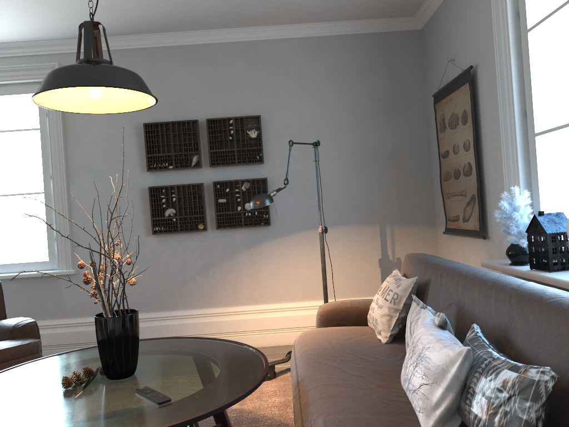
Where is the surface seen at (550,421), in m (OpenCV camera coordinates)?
(0.72, 0.57, 1.34)

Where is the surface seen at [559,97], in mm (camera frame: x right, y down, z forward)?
(1338, -551, 2400)

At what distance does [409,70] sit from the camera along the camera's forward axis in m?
4.30

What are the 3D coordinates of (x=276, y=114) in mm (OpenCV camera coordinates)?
(-65, -835, 4286)

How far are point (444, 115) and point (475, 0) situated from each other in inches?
33.6

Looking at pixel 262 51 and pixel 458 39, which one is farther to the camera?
pixel 262 51

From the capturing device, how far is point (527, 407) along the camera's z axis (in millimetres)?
1250

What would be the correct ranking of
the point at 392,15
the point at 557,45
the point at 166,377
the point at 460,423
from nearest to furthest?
the point at 460,423 → the point at 166,377 → the point at 557,45 → the point at 392,15

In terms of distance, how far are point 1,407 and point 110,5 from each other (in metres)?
2.86

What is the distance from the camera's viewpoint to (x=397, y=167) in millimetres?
4294

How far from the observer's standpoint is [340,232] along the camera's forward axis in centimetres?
429

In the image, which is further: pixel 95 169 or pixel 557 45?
pixel 95 169

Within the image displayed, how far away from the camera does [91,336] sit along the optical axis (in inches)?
166

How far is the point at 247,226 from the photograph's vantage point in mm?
4220

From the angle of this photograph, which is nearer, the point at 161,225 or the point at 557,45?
the point at 557,45

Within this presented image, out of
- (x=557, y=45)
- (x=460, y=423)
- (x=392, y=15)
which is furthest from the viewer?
(x=392, y=15)

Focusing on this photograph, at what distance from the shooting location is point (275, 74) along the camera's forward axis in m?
4.29

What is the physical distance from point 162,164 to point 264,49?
1.33 metres

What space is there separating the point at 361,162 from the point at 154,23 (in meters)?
2.06

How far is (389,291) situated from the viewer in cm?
266

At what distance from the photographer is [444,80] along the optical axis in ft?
12.6

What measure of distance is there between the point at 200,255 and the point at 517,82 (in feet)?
9.09

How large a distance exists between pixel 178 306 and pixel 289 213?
125cm
